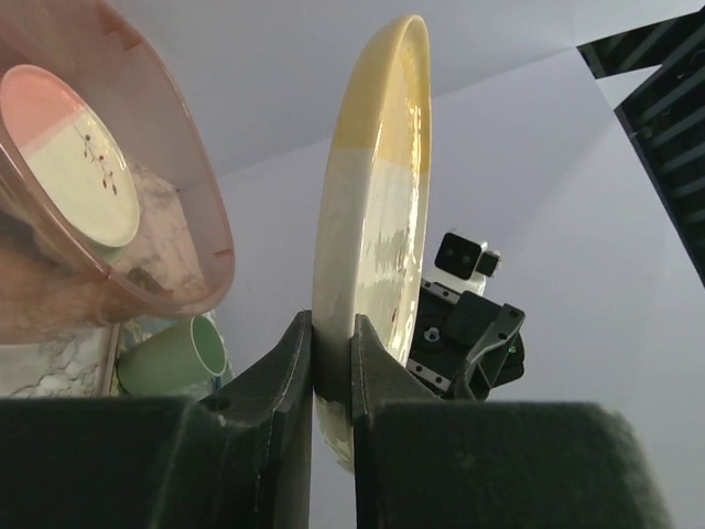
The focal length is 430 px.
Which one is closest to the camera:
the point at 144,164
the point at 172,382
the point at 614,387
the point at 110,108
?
the point at 172,382

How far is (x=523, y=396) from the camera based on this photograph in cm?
80.0

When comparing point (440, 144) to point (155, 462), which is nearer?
point (155, 462)

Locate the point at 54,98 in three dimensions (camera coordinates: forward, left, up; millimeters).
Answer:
(486, 343, 195)

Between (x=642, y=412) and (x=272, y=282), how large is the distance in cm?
75.4

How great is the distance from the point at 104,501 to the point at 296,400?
6.0 cm

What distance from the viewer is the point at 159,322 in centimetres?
62.4

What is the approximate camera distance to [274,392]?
0.266 ft

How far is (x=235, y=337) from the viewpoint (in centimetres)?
90.7

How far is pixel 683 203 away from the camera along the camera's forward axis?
2183mm

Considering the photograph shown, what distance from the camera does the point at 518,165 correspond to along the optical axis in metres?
0.885

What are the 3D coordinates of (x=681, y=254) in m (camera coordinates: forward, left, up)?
(0.828, -0.633, 0.031)

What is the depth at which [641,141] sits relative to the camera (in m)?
2.306

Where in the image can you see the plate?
[372,219]

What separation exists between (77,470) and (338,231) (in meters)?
0.093

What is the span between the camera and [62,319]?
1.090 ft

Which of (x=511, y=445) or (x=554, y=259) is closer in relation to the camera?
(x=511, y=445)

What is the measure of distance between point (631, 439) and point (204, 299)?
446mm
